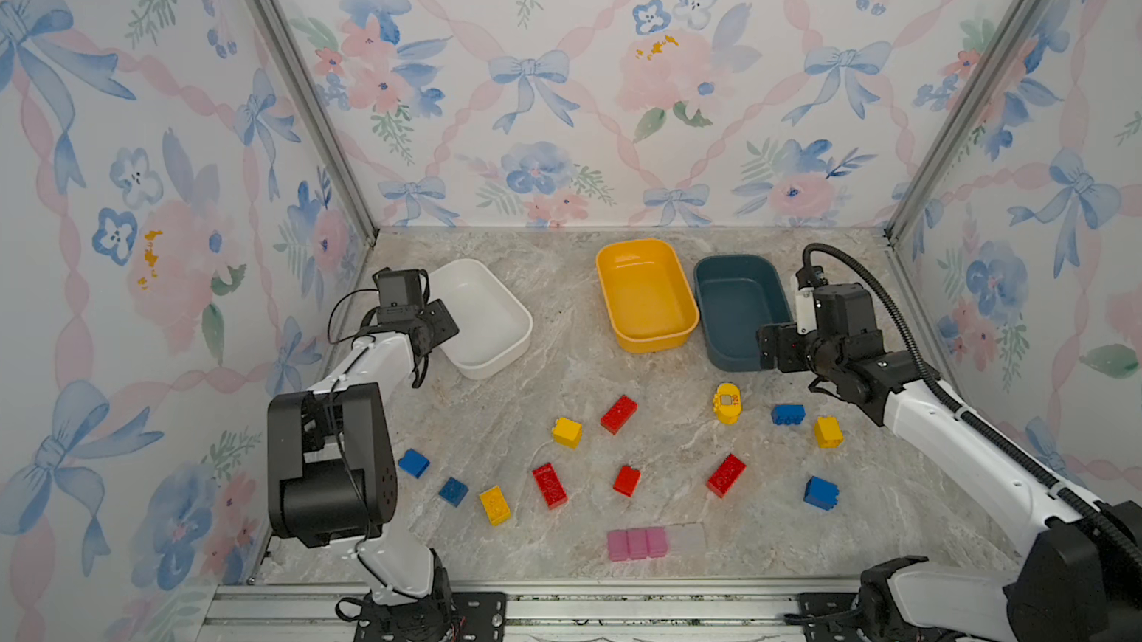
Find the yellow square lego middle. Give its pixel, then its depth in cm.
(566, 432), 90.9 cm
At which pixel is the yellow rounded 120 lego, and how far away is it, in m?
(728, 395), 0.946 m
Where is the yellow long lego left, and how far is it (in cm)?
(493, 497), 84.8 cm
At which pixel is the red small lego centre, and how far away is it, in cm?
(628, 477), 88.1 cm
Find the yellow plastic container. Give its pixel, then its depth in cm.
(650, 302), 109.2 cm
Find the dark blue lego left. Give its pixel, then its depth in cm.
(454, 491), 85.8 cm
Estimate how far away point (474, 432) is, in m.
0.934
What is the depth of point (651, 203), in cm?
121.8
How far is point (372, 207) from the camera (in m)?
1.219
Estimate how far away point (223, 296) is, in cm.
78.5
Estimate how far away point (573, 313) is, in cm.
109.1
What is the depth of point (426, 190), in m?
1.187
